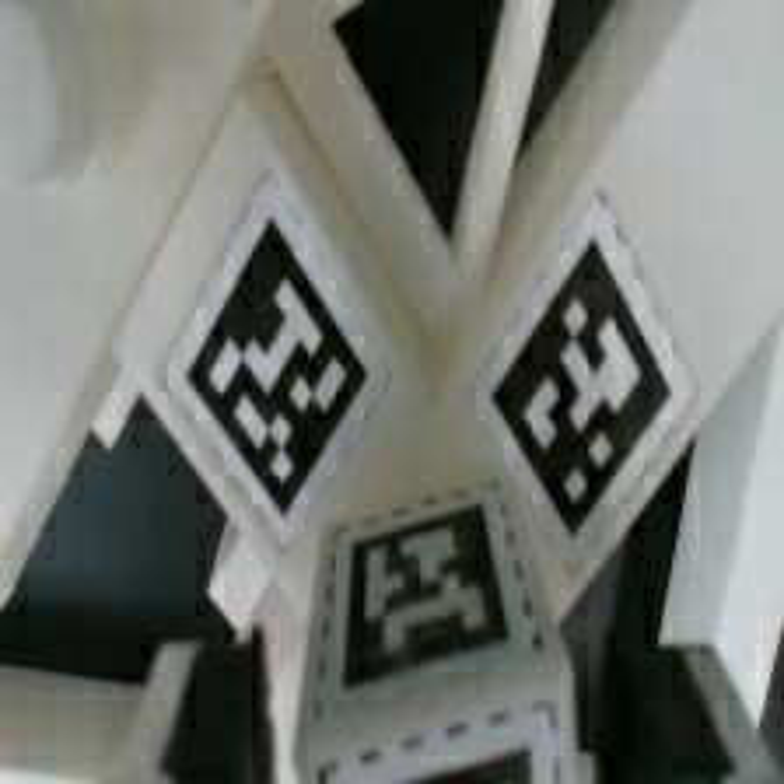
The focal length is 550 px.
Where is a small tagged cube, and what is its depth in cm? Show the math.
Pixel: (435, 652)
Edges: (313, 633), (554, 633)
Size in pixels = 554 − 313 = 241 px
Real size ≈ 3.0 cm
Distance = focal length × real size ÷ size in pixels = 550 × 3.0 ÷ 241 = 6.8 cm
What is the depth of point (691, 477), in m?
0.198
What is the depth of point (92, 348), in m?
0.082
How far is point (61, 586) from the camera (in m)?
0.208
